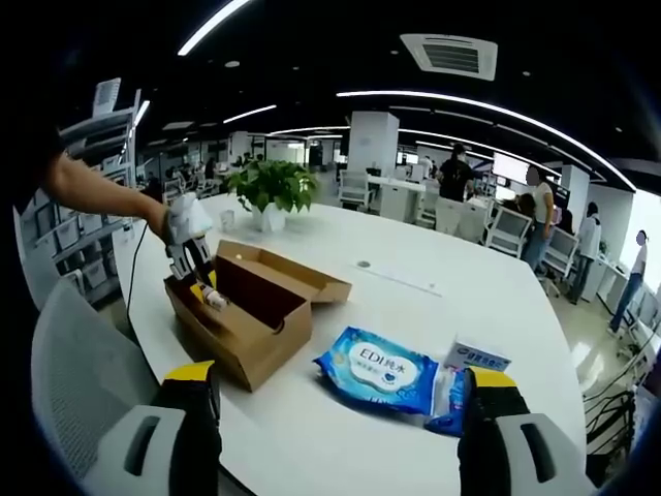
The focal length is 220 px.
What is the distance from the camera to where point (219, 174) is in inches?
187.63

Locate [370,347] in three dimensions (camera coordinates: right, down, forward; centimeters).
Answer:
(4.8, 13.1, 33.1)

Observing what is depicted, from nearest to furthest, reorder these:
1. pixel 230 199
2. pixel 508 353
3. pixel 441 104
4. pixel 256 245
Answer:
pixel 508 353 → pixel 256 245 → pixel 230 199 → pixel 441 104

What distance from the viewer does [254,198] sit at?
2.434 ft

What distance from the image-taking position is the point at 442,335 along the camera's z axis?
15.94 inches

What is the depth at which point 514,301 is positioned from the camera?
1.705ft

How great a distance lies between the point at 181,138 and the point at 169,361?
6481 mm

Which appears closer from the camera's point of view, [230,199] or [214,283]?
[214,283]

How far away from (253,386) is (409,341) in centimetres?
28.9

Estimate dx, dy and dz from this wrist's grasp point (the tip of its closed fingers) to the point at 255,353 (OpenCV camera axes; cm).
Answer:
(-12.2, 6.0, 12.8)

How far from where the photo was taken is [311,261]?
65.6 cm

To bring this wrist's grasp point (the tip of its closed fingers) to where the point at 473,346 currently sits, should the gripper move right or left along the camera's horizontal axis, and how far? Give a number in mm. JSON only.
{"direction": "right", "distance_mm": 208}

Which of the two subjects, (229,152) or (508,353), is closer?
(508,353)

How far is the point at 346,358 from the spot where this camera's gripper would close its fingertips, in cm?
20.2

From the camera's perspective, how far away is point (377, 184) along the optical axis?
3.49 meters

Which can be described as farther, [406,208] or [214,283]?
[406,208]

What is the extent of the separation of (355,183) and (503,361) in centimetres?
343.1

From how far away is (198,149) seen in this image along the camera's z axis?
450.8 centimetres

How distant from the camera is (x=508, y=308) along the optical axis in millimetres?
488

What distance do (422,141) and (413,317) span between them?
6.41 metres

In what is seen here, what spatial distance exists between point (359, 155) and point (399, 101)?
1.83 meters

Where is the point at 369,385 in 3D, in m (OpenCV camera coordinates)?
(0.041, 0.168, 0.271)

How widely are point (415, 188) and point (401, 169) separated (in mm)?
2455

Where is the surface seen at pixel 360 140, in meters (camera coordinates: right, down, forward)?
(0.552, -3.302, 5.080)

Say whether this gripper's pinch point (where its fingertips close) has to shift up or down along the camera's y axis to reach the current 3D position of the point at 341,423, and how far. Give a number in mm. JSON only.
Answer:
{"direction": "down", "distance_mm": 159}

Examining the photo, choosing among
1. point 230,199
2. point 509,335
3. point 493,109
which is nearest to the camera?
point 509,335

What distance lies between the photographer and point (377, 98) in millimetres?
3934
